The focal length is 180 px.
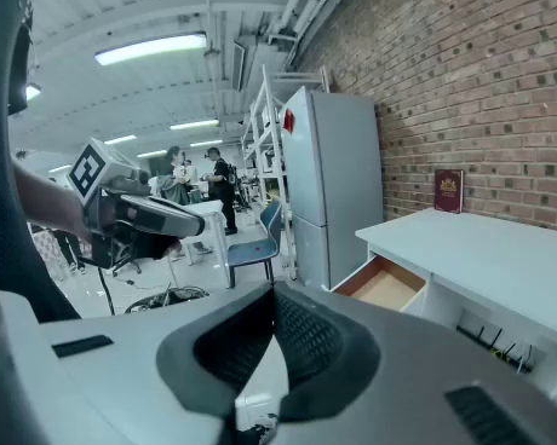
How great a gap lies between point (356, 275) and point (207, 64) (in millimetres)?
3224

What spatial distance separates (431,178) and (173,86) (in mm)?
3739

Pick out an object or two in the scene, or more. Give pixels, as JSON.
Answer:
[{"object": "red book", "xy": [448, 191]}]

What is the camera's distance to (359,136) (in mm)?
1042

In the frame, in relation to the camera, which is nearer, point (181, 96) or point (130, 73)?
point (130, 73)

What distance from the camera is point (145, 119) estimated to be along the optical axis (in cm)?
309.3

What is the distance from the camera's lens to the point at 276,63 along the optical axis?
6.180ft

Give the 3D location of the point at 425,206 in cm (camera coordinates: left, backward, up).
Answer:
(-90.0, -95.3, 7.0)

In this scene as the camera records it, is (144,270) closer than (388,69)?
No

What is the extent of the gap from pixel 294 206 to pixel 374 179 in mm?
620

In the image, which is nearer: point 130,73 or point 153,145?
point 130,73

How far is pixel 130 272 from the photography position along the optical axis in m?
2.018

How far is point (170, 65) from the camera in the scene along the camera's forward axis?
6.008 feet

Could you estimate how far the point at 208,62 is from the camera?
195.0 cm

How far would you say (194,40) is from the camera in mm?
1151

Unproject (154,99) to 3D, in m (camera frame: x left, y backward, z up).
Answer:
(2.182, -2.356, 2.058)

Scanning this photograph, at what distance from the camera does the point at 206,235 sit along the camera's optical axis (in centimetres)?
157.1

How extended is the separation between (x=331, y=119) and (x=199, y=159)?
376.7 centimetres
